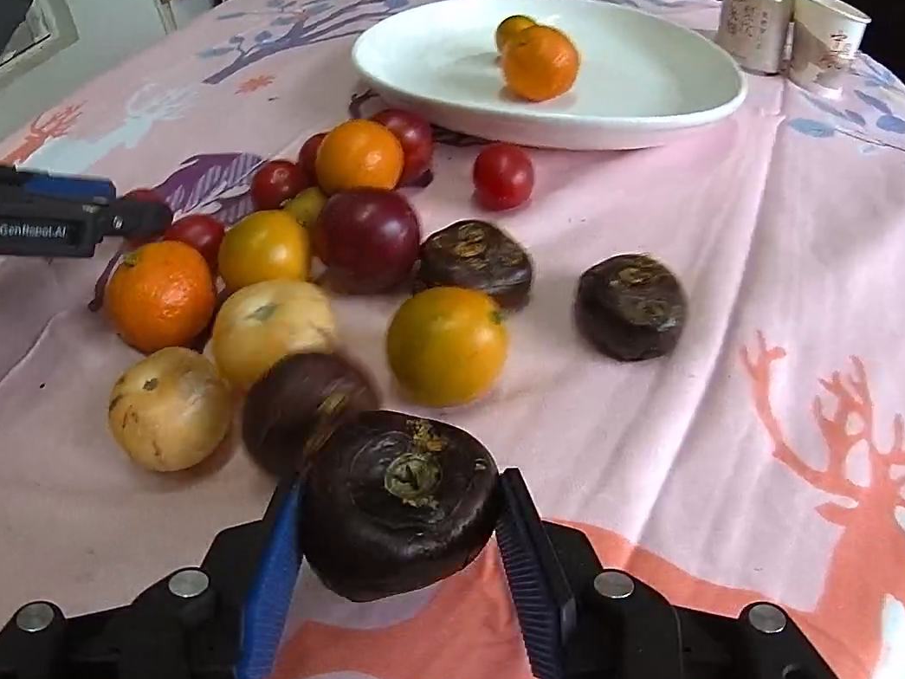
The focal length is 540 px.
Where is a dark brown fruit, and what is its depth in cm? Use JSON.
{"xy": [401, 508], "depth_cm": 10.8}
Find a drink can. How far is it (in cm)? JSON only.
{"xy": [753, 19], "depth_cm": 30.1}
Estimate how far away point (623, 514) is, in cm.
13.9
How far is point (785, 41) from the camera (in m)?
0.306
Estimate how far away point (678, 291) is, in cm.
16.7
